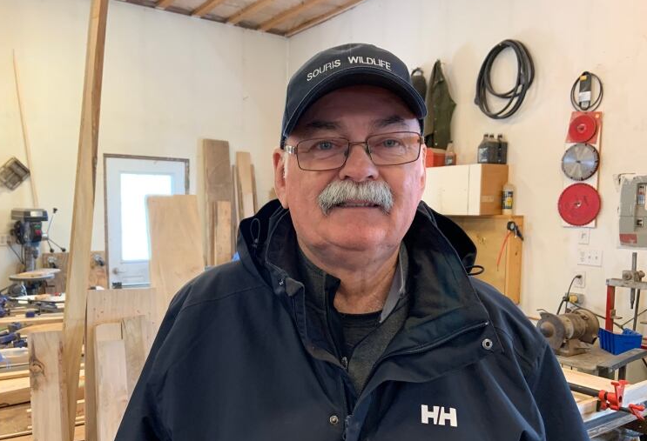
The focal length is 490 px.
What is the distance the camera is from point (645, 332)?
306 cm

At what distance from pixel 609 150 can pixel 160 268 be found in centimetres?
285

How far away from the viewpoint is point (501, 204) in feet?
12.4

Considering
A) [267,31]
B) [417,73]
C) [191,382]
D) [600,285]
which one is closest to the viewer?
[191,382]

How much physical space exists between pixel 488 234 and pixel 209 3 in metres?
3.69

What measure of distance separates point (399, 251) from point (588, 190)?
269 centimetres

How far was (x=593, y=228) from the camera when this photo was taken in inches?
129

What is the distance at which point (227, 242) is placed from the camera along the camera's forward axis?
5540 millimetres

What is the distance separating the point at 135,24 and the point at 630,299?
16.7 feet

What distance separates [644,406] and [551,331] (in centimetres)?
60

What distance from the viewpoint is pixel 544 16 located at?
353 cm

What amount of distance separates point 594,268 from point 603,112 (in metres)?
1.03

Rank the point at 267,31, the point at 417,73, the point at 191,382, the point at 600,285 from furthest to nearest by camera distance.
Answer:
the point at 267,31, the point at 417,73, the point at 600,285, the point at 191,382

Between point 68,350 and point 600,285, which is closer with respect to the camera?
point 68,350

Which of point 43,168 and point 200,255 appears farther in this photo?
point 43,168

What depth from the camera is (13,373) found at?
2.25 m

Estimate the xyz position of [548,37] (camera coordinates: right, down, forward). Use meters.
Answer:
(1.60, -1.31, 3.51)

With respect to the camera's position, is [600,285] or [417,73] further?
[417,73]

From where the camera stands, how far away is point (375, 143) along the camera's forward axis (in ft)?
3.37

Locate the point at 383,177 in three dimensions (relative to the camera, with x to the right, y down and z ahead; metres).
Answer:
(0.13, -0.09, 1.03)

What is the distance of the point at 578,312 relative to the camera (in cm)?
272

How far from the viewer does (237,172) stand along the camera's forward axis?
5766 mm

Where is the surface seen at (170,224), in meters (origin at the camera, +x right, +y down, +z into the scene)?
(-0.74, 0.02, 2.35)
